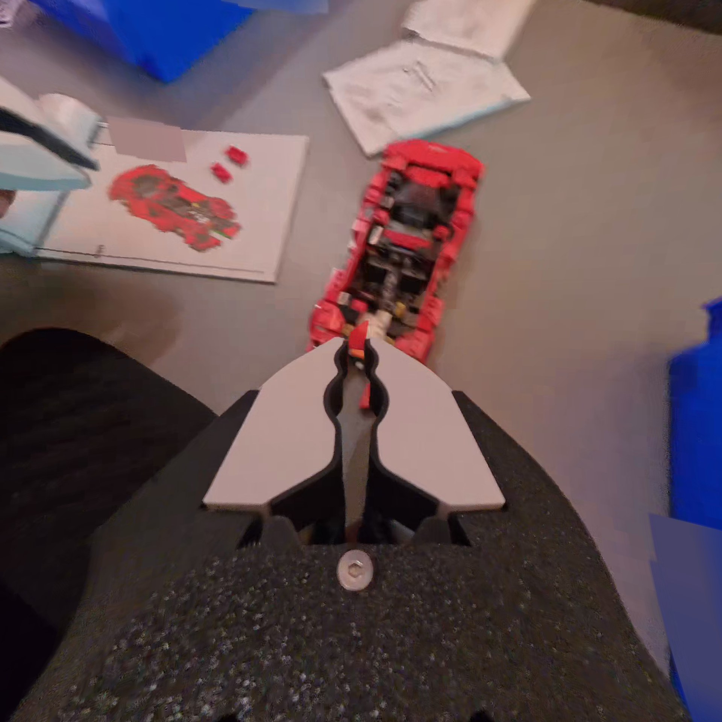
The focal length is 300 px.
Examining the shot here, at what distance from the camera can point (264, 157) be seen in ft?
0.776

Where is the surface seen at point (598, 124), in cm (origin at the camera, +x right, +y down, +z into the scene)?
(17.9, -17.8, 22.8)

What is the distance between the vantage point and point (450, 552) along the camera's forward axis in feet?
0.170

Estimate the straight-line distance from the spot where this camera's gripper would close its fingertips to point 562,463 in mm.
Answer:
137

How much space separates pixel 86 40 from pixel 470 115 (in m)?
0.358

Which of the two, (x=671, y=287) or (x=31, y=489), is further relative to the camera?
(x=671, y=287)

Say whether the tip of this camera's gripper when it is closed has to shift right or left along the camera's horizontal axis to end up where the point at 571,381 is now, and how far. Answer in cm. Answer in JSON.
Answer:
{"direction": "right", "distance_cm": 12.9}

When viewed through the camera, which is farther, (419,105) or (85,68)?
(85,68)

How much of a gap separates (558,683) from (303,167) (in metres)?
0.281

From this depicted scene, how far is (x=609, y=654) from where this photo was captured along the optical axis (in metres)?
0.044

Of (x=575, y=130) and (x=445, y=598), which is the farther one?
(x=575, y=130)

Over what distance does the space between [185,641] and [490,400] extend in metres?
0.175

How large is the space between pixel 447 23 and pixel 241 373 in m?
0.331

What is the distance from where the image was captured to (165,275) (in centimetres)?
21.6

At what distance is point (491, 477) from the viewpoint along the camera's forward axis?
0.224 feet

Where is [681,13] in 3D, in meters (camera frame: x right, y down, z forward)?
(0.265, -0.287, 0.250)

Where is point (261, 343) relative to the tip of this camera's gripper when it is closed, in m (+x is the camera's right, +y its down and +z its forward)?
(-0.064, -0.002, 0.056)

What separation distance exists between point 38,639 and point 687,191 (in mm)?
463

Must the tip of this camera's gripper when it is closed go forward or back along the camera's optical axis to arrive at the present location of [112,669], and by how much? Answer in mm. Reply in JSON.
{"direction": "back", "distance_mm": 104}

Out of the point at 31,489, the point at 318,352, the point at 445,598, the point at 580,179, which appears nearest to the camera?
the point at 445,598

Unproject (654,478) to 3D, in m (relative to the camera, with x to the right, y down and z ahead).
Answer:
(0.162, 0.065, 0.168)

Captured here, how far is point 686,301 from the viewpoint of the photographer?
0.626 ft

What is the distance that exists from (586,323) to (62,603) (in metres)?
0.328

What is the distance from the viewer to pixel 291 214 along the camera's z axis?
0.731 ft

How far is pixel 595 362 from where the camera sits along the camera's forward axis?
0.607 ft

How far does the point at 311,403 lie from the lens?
0.089 meters

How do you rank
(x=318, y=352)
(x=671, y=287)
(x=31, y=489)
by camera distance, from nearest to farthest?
(x=318, y=352) < (x=31, y=489) < (x=671, y=287)
